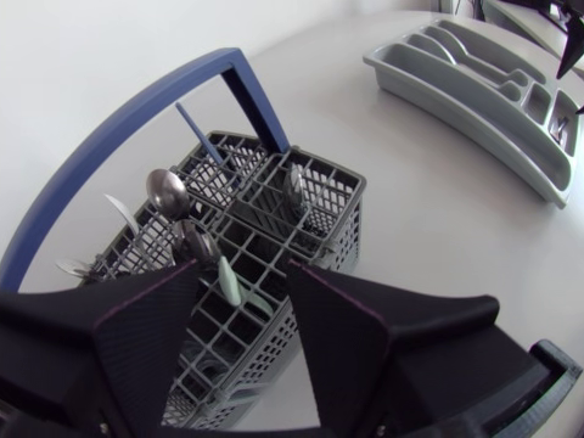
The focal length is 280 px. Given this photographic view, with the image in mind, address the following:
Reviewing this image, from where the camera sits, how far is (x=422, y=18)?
530mm

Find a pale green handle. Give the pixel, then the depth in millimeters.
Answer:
[228,282], 131 millimeters

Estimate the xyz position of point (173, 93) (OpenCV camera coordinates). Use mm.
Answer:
(-52, -57, 106)

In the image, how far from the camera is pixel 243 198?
18.1 centimetres

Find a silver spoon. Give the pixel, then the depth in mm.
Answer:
(164,189), 158 mm

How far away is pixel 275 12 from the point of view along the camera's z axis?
20.72 inches

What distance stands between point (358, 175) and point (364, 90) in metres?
0.306

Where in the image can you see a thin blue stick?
(196, 132)

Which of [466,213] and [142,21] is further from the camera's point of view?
[142,21]

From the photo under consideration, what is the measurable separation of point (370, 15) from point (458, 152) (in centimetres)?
54.3

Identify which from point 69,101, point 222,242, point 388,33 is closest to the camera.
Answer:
point 222,242

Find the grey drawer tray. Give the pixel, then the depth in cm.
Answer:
(437,90), 29.4 cm

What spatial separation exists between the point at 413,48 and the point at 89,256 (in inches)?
24.18

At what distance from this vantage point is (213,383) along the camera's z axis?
0.120 metres

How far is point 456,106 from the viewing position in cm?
28.1

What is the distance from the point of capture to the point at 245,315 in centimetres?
13.8

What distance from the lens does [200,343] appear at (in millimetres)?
134

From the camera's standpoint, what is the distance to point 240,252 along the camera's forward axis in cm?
15.8

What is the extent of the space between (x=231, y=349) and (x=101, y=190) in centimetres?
45.1

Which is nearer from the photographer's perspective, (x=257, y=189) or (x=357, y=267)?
(x=257, y=189)

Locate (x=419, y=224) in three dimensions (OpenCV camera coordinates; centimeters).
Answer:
(13.6, 0.8, 27.2)

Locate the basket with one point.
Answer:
[333, 213]
